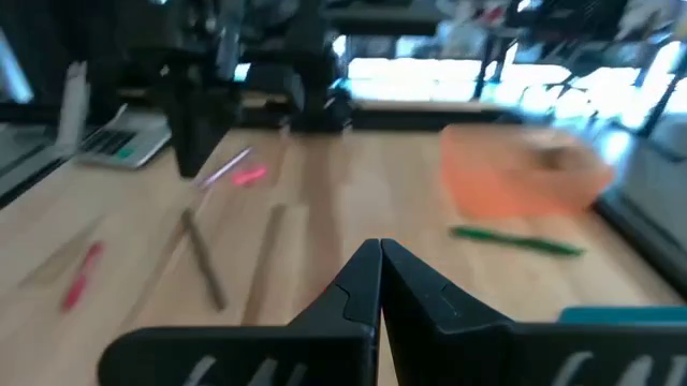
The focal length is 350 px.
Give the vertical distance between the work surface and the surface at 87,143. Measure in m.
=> 0.016
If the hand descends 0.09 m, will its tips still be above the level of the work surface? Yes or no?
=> yes
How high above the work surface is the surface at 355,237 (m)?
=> 0.000
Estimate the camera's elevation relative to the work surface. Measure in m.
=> 0.258
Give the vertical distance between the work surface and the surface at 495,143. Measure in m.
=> 0.038
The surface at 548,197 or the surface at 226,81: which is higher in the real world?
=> surface at 226,81
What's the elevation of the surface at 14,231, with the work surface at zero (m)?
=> 0.000
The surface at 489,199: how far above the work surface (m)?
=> 0.022
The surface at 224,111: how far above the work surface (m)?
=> 0.139
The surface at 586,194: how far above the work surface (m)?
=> 0.032
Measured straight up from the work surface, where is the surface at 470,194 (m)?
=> 0.026
